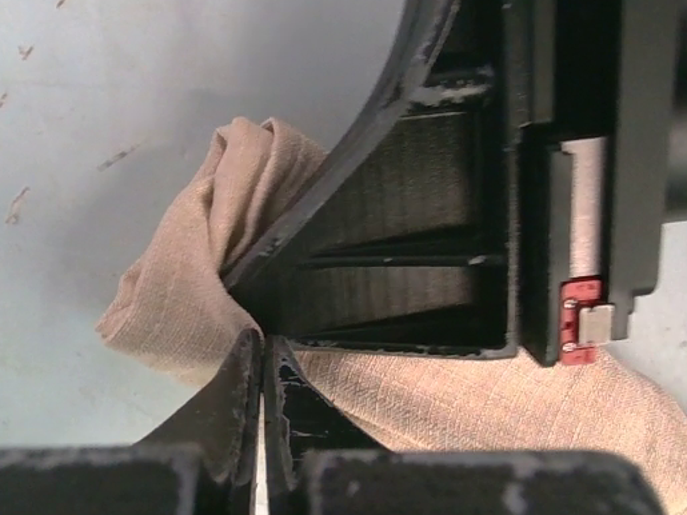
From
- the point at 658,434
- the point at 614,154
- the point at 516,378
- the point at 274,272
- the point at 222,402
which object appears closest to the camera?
the point at 222,402

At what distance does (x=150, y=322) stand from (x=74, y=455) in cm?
11.4

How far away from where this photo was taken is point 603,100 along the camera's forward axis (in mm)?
120

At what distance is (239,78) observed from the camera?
7.07 inches

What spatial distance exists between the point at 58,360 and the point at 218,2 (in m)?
0.119

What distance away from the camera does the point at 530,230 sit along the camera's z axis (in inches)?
5.04

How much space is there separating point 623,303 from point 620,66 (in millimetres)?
48

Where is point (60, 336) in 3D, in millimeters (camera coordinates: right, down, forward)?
(-80, 22, 152)

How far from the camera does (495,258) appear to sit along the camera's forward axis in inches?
5.27

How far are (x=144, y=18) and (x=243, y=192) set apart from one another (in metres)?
0.066

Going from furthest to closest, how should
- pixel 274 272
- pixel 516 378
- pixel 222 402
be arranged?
pixel 516 378 > pixel 274 272 > pixel 222 402

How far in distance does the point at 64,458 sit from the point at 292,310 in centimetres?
11.1

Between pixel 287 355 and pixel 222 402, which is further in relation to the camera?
pixel 287 355

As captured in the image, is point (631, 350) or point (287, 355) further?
point (631, 350)

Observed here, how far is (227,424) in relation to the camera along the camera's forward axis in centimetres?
8.5

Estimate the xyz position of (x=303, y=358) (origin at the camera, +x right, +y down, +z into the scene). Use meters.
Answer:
(-0.013, 0.031, 0.176)

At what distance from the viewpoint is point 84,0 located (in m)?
0.160

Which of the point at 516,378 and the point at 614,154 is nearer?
the point at 614,154

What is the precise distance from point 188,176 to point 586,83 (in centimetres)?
10.7

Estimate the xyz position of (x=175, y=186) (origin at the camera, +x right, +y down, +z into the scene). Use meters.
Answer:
(-0.051, -0.021, 0.169)

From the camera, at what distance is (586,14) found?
0.387 ft

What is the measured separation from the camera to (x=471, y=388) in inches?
7.70

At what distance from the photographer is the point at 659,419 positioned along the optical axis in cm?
22.6
